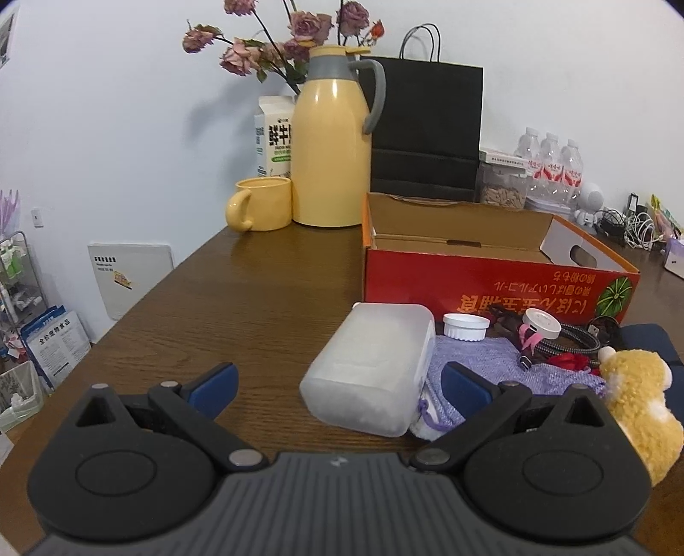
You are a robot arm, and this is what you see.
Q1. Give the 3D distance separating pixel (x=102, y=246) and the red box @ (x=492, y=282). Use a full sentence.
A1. A straight line from pixel (x=102, y=246) to the red box @ (x=492, y=282) would be 1168 mm long.

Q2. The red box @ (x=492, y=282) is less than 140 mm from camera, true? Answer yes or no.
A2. No

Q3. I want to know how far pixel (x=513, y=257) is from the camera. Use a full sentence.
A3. The image puts pixel (x=513, y=257) at a depth of 442 mm.

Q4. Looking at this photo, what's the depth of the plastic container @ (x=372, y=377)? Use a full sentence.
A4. The distance between the camera and the plastic container @ (x=372, y=377) comes out to 165 mm.

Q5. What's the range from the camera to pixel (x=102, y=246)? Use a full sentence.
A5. In camera coordinates, pixel (x=102, y=246) has a depth of 893 mm.

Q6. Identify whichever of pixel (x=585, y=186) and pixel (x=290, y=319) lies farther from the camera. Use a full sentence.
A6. Of pixel (x=585, y=186) and pixel (x=290, y=319), the more distant from the viewpoint is pixel (x=585, y=186).

